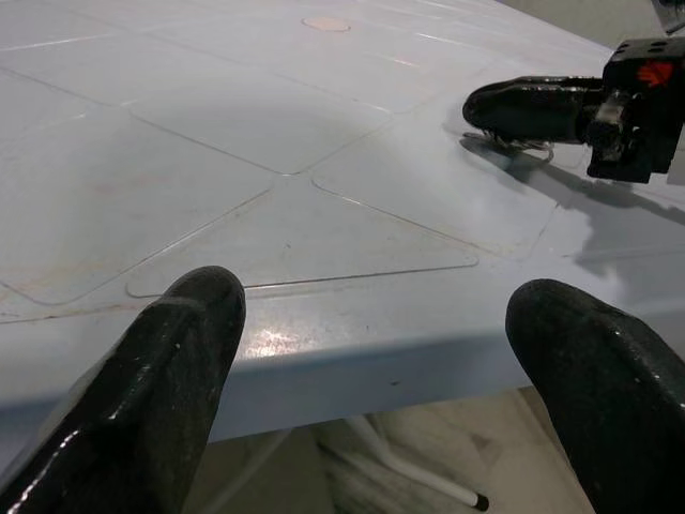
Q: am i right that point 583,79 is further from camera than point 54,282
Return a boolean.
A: True
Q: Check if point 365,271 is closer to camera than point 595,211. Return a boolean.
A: True
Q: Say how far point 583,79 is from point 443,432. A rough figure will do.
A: Around 85 cm
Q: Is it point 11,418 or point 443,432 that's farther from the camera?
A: Point 443,432
